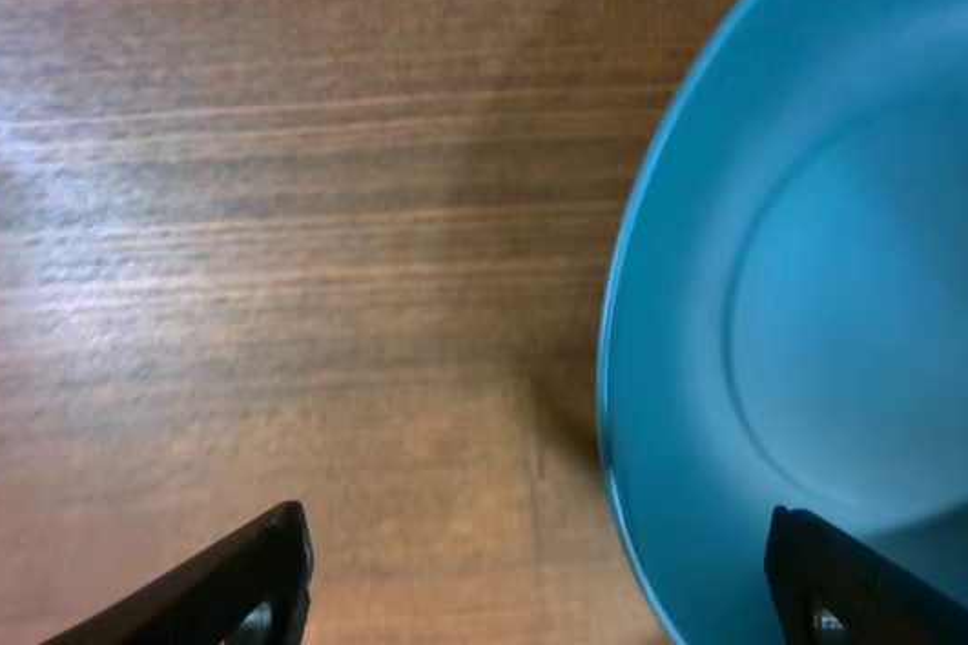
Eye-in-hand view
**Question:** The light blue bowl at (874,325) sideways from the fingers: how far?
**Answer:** 8.7 centimeters to the right

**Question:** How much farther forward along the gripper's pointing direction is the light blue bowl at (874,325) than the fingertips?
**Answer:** 7.4 centimeters

